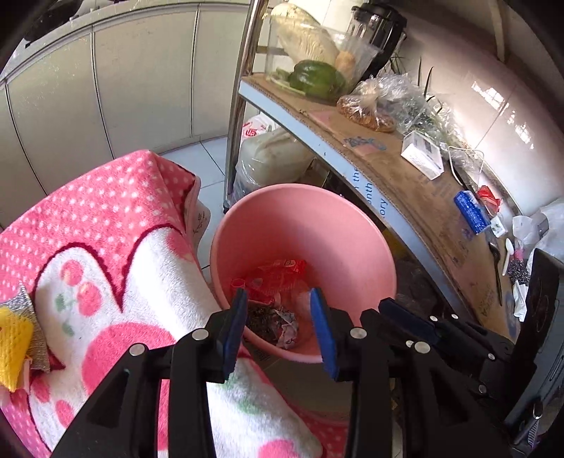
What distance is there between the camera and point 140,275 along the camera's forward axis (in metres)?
0.15

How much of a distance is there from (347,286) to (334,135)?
0.24m

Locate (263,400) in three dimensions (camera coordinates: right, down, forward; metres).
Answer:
(-0.012, 0.112, 0.121)

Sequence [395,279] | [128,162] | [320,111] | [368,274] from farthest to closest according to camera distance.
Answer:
[320,111], [368,274], [395,279], [128,162]

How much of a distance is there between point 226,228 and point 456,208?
1.142ft

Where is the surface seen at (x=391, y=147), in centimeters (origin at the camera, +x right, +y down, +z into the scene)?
(18.3, -15.3, 30.3)

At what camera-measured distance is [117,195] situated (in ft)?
0.59

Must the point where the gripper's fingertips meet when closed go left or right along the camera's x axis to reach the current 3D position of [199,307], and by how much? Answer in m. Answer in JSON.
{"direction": "left", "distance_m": 0.059}

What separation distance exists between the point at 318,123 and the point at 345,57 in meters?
0.18

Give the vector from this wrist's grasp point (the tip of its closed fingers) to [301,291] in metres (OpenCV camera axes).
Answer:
(0.041, 0.064, 0.275)

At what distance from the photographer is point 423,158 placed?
262 mm

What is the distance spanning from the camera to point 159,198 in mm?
191

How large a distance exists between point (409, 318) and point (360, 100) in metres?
0.34

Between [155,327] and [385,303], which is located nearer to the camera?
[155,327]

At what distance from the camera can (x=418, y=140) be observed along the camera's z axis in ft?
0.97

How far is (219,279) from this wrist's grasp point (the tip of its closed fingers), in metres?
0.09

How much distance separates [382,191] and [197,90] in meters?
0.89

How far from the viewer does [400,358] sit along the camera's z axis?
66 mm

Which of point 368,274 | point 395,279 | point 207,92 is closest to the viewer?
point 395,279

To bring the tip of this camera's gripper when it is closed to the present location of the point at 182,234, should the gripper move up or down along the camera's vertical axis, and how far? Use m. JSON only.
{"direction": "up", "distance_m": 0.040}

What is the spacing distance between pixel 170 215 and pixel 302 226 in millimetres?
211

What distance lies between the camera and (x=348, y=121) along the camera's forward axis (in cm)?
32.2

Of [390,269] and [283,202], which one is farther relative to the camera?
[283,202]

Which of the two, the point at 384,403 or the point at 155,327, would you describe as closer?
the point at 384,403

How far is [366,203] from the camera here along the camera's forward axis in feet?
0.96

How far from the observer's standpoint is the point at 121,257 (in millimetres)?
155

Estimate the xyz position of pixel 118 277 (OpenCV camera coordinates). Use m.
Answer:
(-0.138, 0.032, 0.147)
